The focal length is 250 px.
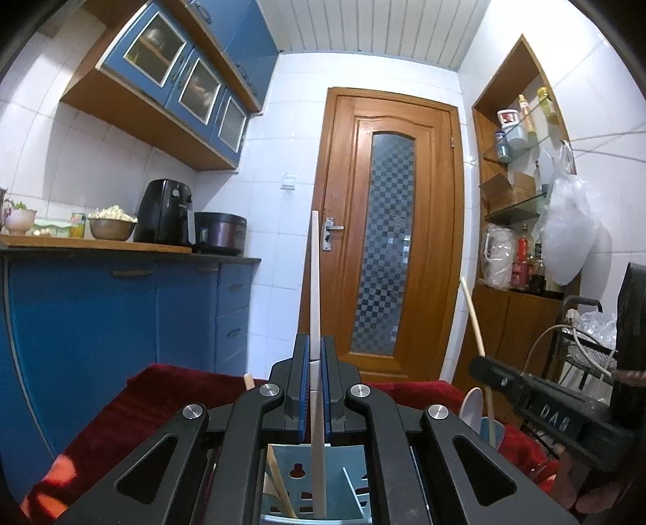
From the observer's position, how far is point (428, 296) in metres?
1.272

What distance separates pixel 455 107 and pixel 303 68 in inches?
42.34

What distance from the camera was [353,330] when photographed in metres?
1.345

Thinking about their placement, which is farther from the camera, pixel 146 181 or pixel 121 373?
pixel 146 181

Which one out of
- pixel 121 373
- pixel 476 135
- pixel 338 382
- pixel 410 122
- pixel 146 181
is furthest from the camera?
pixel 410 122

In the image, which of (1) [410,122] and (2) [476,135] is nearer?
(2) [476,135]

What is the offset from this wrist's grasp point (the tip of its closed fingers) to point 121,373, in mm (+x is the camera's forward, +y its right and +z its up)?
(337, -516, -221)

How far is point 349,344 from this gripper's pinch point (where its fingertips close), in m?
1.280

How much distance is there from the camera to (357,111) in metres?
1.278

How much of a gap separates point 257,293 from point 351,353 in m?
0.633

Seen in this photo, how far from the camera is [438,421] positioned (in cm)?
5.9

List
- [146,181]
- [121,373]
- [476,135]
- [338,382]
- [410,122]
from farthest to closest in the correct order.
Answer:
[410,122] > [476,135] > [146,181] > [121,373] > [338,382]

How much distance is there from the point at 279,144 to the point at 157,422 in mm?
1492

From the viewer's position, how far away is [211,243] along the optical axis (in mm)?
1130

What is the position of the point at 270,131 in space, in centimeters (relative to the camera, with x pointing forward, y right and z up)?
(134.9, -29.2, 90.2)

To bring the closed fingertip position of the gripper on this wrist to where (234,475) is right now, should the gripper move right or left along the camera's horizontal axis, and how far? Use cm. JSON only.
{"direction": "left", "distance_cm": 1.9}

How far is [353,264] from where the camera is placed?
132.7cm

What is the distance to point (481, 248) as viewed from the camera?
1068 millimetres

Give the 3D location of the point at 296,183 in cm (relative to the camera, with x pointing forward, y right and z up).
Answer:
(134.6, -11.9, 52.3)

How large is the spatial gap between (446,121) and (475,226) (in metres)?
0.705

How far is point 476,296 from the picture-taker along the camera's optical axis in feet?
3.522

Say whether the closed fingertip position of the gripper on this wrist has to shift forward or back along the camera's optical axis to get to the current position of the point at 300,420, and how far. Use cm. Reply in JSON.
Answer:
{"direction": "back", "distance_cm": 6.2}

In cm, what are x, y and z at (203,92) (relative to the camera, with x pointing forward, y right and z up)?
(84.2, -53.6, 86.5)

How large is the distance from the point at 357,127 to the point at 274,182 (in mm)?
607

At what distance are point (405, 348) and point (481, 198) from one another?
37.05 inches

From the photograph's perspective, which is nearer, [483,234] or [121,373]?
[121,373]

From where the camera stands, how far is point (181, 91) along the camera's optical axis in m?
0.699
